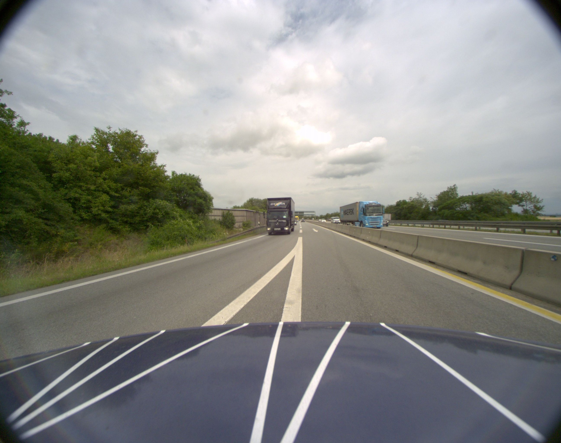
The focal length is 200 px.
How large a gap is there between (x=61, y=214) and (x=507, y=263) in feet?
51.3

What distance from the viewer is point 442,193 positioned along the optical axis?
207 feet

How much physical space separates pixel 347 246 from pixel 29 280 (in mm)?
13008

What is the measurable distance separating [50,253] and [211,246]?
670cm

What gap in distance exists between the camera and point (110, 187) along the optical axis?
11.6m

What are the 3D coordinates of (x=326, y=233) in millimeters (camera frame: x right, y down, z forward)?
(4954, 1013, 21552)

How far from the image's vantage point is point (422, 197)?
78855mm

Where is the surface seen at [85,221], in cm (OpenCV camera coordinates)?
(-1189, -15, 1192)

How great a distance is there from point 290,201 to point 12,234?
1772 centimetres

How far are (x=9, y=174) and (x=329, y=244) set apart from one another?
14805 millimetres

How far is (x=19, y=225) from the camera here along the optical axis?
24.7 feet

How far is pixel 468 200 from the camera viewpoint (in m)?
50.9

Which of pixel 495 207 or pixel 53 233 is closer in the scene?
pixel 53 233

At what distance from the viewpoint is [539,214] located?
48.2m

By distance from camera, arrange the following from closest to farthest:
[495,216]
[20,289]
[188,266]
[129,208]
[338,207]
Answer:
1. [20,289]
2. [188,266]
3. [129,208]
4. [338,207]
5. [495,216]

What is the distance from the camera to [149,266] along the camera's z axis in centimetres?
764

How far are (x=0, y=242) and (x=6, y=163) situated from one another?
3155 millimetres

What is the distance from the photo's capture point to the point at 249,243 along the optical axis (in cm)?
1392

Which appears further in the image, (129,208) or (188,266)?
(129,208)

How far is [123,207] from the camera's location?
39.6 feet

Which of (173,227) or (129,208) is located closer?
(129,208)

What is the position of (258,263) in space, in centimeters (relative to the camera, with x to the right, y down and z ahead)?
(-88, 151, 743)

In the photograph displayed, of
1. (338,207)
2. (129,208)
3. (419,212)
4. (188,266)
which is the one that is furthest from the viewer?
(419,212)
